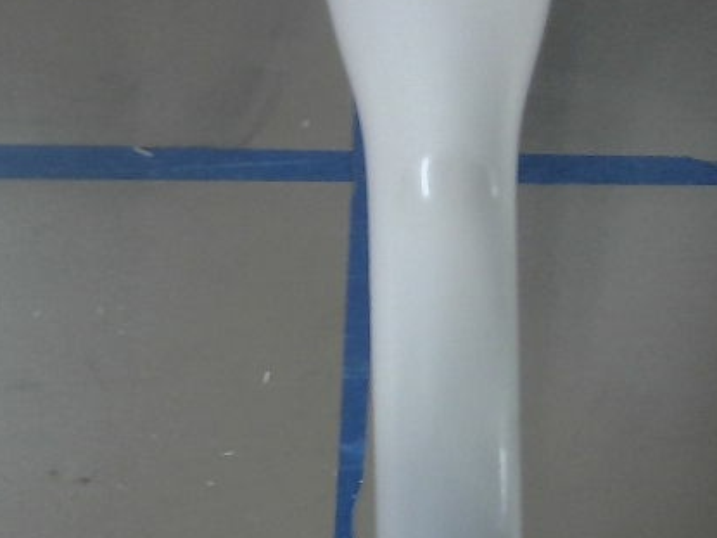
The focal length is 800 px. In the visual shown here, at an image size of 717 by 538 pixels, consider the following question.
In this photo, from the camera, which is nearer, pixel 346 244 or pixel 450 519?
pixel 450 519

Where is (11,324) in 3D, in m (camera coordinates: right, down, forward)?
(-0.102, 0.016, 0.239)

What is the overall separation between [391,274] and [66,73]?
0.439 ft

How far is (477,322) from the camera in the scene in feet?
0.418

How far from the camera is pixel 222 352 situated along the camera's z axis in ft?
0.842

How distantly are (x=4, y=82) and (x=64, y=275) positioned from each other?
56mm

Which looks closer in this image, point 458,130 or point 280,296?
point 458,130

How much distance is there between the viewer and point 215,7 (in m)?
0.224

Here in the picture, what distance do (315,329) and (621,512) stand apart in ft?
0.511

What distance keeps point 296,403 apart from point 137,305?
0.062m

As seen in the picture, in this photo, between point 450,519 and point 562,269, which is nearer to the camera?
point 450,519

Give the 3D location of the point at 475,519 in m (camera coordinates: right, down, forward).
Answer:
(0.019, 0.041, 0.127)

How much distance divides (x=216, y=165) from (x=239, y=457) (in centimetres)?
10.0

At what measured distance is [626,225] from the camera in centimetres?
27.5

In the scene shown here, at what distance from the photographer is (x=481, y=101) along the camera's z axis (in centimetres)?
12.7

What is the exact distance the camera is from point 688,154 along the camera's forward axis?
0.272 metres

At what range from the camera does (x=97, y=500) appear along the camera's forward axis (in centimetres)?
26.4

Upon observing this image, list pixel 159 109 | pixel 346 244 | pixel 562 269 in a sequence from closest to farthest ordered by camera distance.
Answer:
pixel 159 109 < pixel 346 244 < pixel 562 269

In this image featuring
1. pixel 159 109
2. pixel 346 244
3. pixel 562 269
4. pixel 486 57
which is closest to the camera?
pixel 486 57

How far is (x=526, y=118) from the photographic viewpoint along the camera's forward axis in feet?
0.834

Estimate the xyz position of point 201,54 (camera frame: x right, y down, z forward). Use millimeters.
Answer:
(-43, -59, 227)

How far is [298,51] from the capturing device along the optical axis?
0.232 metres

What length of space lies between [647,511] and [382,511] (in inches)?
8.98
